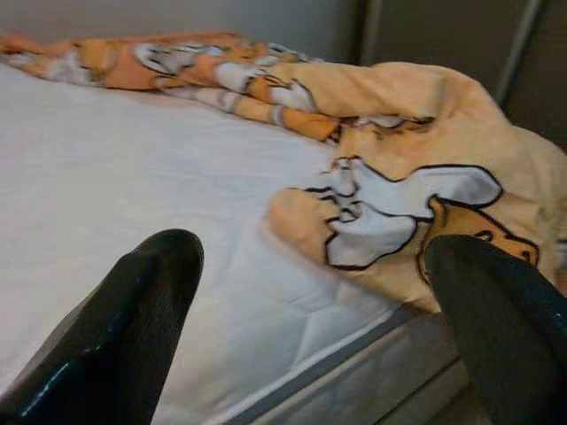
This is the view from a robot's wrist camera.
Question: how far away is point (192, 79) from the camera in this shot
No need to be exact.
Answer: about 771mm

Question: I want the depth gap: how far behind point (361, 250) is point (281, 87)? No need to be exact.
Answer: about 294mm

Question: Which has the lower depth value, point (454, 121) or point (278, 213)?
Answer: point (278, 213)

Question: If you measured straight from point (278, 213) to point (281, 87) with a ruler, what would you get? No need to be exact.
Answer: about 355mm

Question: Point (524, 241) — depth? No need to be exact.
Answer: about 406mm

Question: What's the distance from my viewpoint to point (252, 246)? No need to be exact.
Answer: about 402mm

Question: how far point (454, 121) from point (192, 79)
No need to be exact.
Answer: about 539mm

